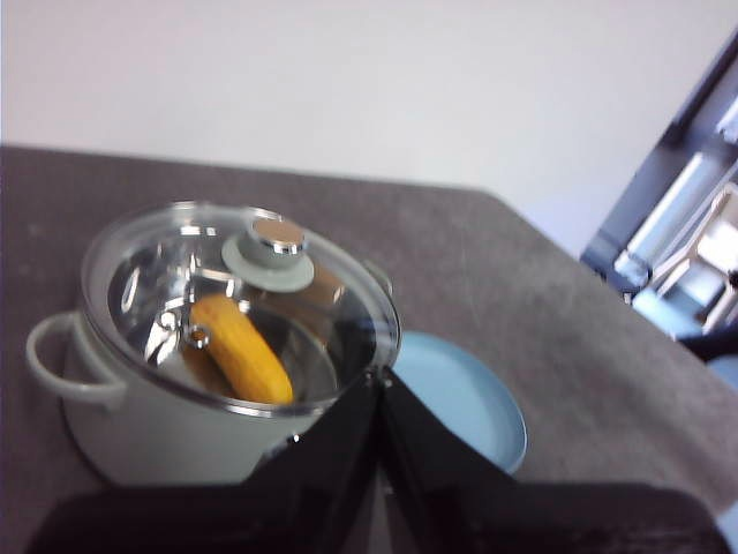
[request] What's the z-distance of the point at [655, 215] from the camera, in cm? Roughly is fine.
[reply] 278
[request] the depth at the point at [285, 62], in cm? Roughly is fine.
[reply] 84
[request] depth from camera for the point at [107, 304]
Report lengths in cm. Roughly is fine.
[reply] 36
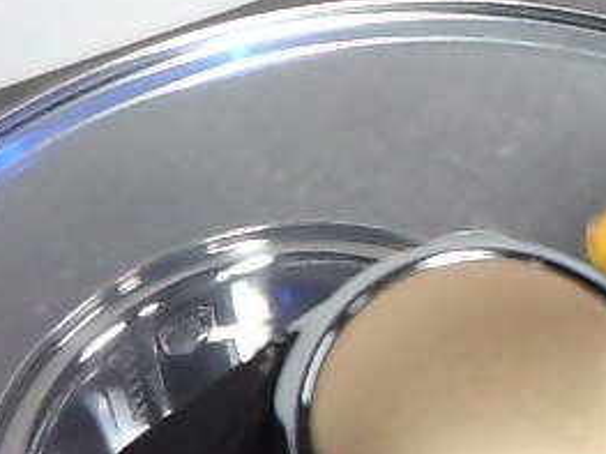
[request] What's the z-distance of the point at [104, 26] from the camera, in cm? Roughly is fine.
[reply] 90
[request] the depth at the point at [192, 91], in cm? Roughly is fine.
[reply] 21
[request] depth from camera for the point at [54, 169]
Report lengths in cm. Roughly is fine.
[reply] 20
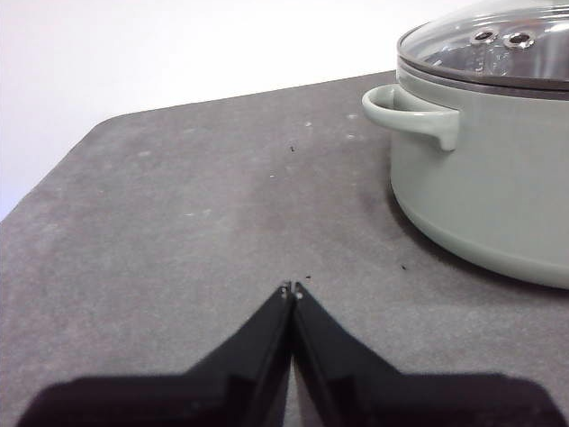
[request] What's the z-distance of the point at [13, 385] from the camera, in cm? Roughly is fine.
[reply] 27
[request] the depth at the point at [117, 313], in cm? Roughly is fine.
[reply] 31
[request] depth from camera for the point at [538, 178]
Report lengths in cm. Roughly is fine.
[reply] 22
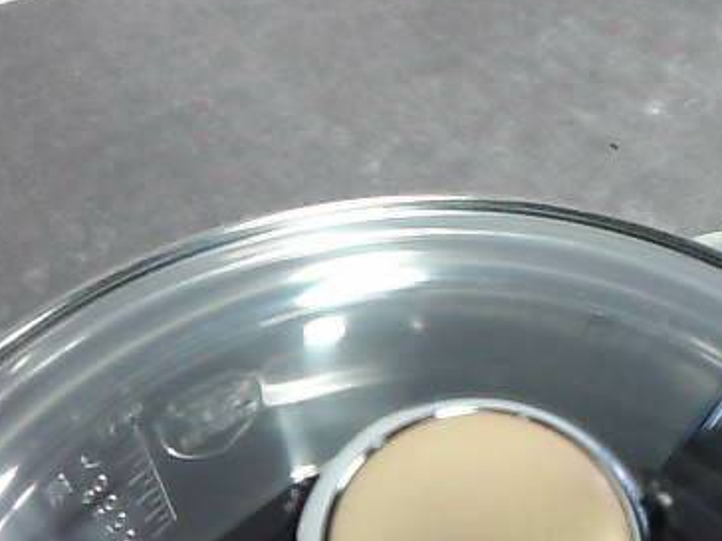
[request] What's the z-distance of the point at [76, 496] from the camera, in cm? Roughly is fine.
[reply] 20
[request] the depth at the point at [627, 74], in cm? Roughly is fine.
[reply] 50
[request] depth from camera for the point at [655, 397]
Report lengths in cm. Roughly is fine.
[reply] 21
